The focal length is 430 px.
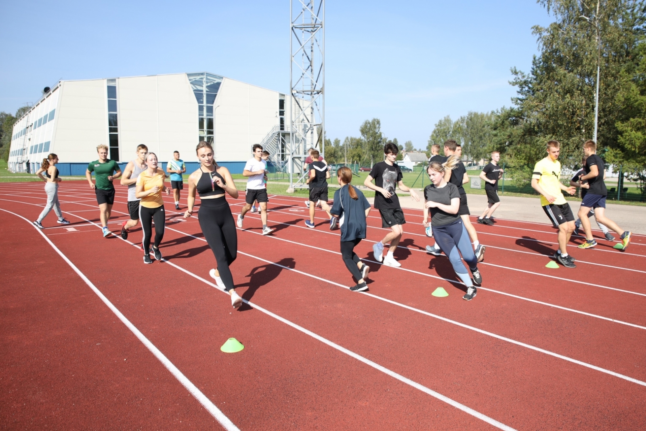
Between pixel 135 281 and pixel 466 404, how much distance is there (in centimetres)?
526

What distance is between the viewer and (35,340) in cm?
452

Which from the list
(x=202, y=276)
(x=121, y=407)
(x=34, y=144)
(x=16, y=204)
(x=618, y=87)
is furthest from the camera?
(x=34, y=144)

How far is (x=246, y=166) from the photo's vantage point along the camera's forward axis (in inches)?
410

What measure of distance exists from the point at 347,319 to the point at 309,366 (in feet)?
3.90

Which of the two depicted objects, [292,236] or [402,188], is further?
[292,236]

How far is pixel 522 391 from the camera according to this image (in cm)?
351

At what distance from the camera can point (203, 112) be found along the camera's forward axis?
48156 mm

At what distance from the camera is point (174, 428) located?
10.1 feet

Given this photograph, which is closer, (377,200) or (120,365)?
(120,365)

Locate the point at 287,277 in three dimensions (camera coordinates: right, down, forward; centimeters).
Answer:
(-58, 100, 690)

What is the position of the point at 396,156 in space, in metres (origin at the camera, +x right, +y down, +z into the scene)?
(1.22, -0.97, 7.07)

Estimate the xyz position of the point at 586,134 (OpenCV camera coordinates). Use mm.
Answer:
(14167, -4364, 22875)

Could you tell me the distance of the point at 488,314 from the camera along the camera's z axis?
5230 mm

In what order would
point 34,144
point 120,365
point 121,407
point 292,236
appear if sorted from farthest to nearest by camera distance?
point 34,144 > point 292,236 > point 120,365 > point 121,407

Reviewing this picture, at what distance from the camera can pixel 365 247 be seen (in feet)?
30.3

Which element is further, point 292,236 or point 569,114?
point 569,114

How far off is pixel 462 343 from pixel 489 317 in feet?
2.95

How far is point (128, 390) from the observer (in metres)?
3.57

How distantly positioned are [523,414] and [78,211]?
1613 cm

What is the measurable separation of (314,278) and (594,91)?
2271cm

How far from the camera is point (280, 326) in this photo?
193 inches

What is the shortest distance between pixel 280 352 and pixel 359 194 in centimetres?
267
